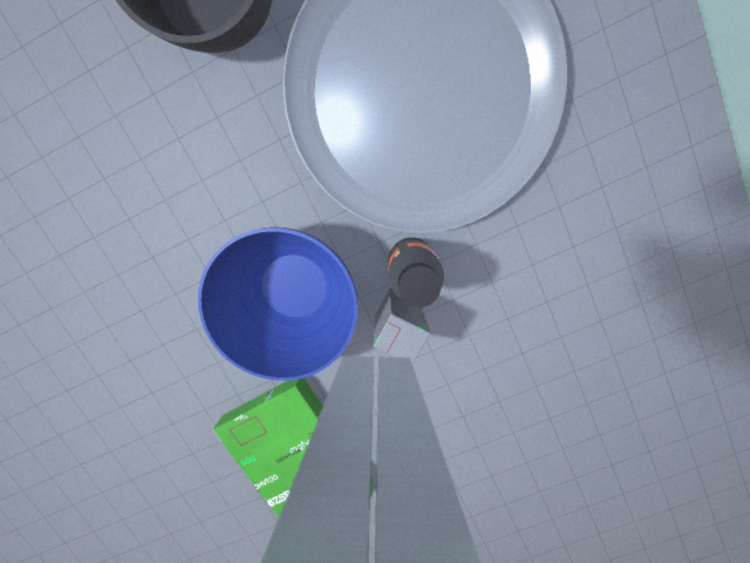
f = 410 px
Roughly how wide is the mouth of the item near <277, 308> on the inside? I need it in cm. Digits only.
12.1
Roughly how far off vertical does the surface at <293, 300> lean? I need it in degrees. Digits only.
90
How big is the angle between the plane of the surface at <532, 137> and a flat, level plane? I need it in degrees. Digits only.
30
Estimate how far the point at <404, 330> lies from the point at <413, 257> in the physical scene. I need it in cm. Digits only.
5.7
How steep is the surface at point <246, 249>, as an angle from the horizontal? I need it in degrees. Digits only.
64
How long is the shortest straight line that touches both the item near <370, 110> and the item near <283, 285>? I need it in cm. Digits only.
3.6
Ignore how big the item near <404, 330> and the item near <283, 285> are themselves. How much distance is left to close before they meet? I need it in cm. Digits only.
1.8
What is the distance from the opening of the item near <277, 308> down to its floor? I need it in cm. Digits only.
6.4
